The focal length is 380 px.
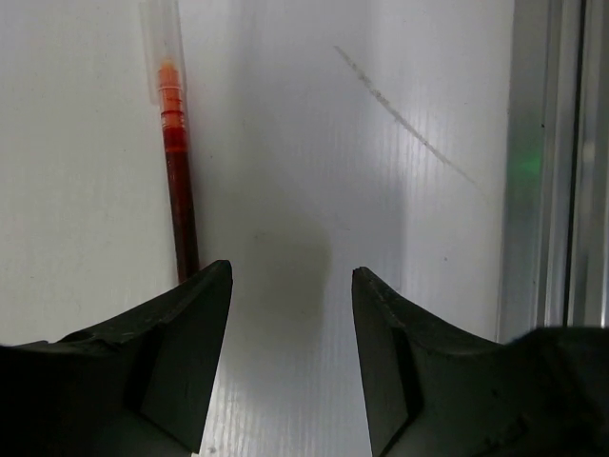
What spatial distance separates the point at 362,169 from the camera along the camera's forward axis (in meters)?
0.17

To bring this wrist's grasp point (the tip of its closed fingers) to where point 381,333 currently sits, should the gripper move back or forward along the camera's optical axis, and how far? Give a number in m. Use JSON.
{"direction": "back", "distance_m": 0.058}

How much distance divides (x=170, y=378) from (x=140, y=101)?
126 millimetres

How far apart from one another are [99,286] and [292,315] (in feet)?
0.28

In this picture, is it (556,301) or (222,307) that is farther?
(556,301)

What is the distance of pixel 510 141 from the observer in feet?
0.60

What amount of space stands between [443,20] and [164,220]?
16.2 centimetres

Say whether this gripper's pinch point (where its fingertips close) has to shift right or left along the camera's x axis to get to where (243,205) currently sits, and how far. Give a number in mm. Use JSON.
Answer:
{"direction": "left", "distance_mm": 22}

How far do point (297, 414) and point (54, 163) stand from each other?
6.17 inches

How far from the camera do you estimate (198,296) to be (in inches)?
4.26

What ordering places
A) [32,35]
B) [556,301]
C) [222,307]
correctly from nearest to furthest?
[222,307] < [32,35] < [556,301]

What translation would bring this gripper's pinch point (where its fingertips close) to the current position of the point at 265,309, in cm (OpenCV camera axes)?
(-1.2, 1.9, 2.2)

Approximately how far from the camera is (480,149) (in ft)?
0.59

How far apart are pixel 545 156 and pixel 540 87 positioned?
35 mm

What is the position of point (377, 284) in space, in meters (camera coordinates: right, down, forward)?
(0.023, 0.017, 0.119)

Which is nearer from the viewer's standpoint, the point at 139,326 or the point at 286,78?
the point at 139,326

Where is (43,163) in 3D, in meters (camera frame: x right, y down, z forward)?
(-0.113, -0.030, 0.160)

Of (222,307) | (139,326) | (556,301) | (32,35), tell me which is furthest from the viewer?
(556,301)

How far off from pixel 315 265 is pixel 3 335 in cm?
13.9

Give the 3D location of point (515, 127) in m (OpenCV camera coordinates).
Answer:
(0.105, -0.052, 0.184)

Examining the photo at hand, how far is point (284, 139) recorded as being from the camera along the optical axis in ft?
0.56

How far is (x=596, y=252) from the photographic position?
18.8 centimetres

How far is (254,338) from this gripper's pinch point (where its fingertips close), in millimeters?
43

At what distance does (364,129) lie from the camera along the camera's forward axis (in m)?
0.17

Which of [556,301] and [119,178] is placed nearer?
[119,178]

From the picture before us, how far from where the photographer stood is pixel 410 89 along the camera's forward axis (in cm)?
17.7

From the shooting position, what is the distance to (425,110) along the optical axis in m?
0.18
